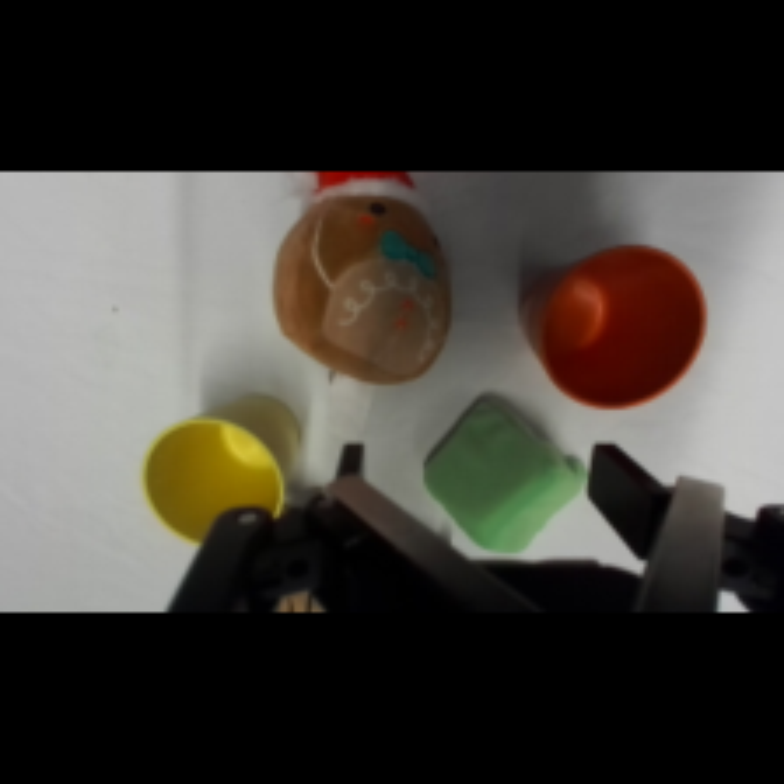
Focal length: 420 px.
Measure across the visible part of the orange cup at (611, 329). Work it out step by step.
Actual size ≈ 9.7 cm
Edges: (538, 354), (701, 300)
Apparent size = √((701 − 538)² + (354 − 300)²) = 172 px
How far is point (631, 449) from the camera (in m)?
0.302
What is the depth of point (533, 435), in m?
0.273
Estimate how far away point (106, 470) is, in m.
0.318
